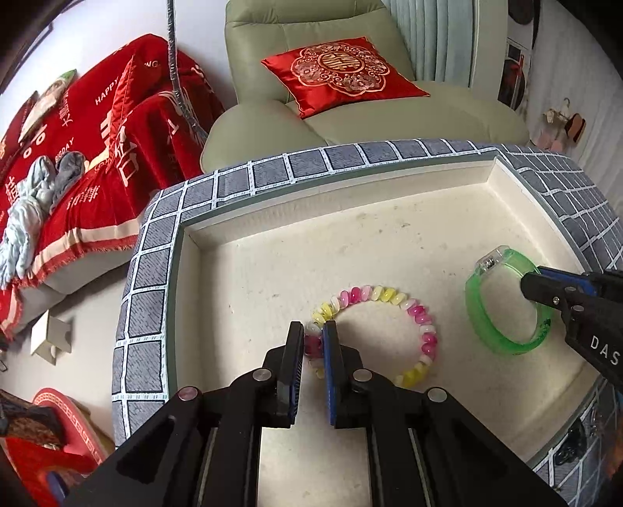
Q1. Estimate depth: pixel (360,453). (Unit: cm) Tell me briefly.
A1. Estimated at 9.3 centimetres.

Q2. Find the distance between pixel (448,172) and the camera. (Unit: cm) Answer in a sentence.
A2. The depth is 17.2 centimetres.

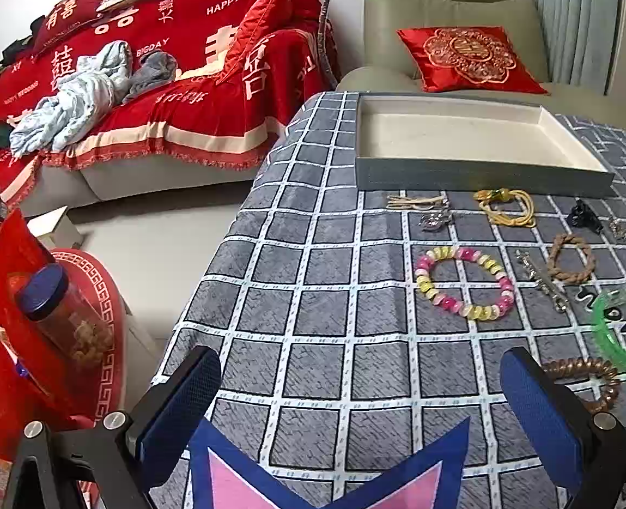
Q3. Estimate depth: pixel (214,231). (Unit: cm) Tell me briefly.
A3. Estimated at 119.7 centimetres.

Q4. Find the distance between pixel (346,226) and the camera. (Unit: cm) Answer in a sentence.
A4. The depth is 27.8 centimetres.

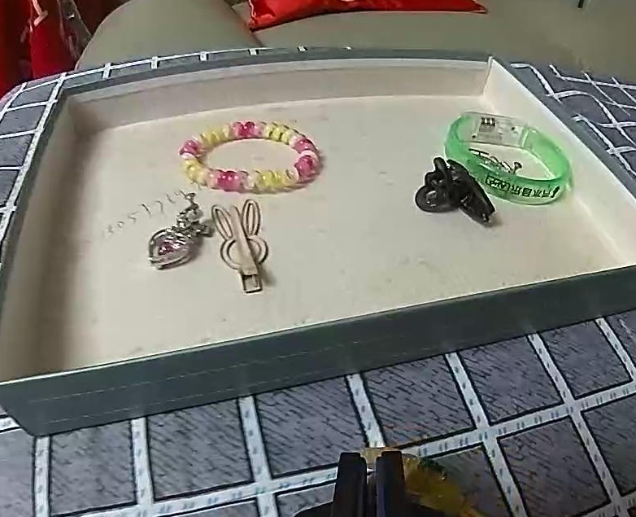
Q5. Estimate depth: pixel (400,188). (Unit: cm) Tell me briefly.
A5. Estimated at 25.1 centimetres.

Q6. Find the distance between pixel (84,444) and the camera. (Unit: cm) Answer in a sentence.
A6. The depth is 15.2 centimetres.

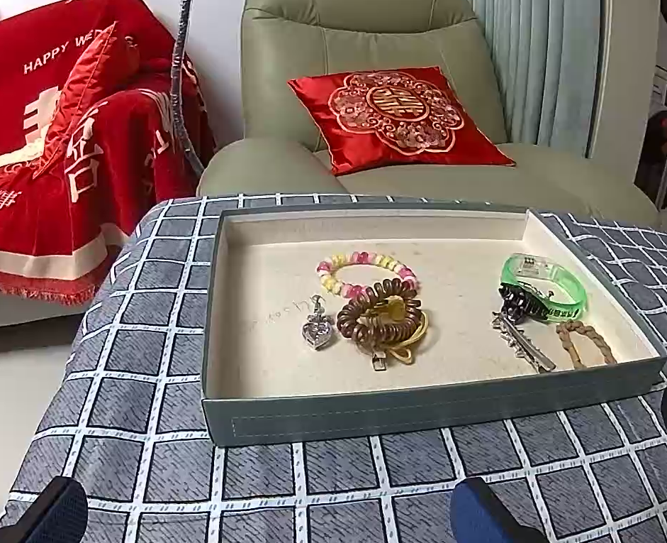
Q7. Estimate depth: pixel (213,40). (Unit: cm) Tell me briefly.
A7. Estimated at 138.0 centimetres.

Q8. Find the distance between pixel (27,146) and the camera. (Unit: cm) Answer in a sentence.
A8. The depth is 111.7 centimetres.

